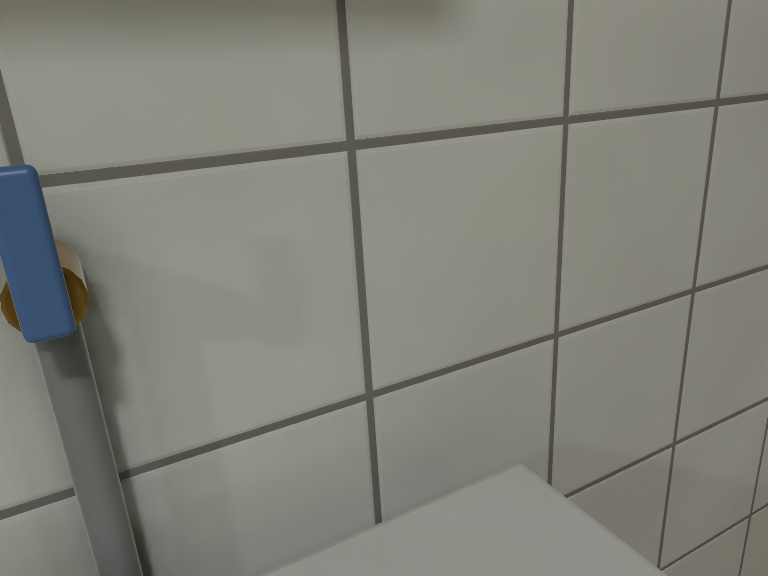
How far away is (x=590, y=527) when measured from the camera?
302mm

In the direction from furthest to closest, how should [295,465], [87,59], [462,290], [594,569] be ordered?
[462,290] → [295,465] → [594,569] → [87,59]

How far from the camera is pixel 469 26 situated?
0.325 meters

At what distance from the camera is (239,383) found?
0.317m

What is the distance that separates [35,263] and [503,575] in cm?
23.3

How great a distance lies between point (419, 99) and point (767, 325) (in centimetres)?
43.9

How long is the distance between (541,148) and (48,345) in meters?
0.289

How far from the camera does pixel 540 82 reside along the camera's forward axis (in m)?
0.359

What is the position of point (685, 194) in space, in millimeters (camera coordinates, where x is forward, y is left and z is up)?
(452, -227, 70)

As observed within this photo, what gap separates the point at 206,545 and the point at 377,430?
11.6 centimetres

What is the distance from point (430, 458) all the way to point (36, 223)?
0.938ft

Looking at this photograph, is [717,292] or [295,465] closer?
[295,465]

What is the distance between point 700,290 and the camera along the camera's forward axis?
498mm

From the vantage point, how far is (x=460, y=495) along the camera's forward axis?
12.98 inches

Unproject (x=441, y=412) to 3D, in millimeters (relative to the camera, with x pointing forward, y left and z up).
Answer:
(393, -38, -81)

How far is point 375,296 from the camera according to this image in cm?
34.4

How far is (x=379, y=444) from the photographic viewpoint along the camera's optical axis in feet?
1.231

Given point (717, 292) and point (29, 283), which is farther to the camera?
point (717, 292)

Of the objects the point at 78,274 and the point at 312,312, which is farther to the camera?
the point at 312,312

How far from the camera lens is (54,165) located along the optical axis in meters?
0.249

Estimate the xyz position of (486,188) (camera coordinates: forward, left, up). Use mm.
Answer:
(360, -62, 60)

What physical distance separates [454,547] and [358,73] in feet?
0.787

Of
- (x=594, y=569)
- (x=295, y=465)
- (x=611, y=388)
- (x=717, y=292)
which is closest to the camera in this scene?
(x=594, y=569)
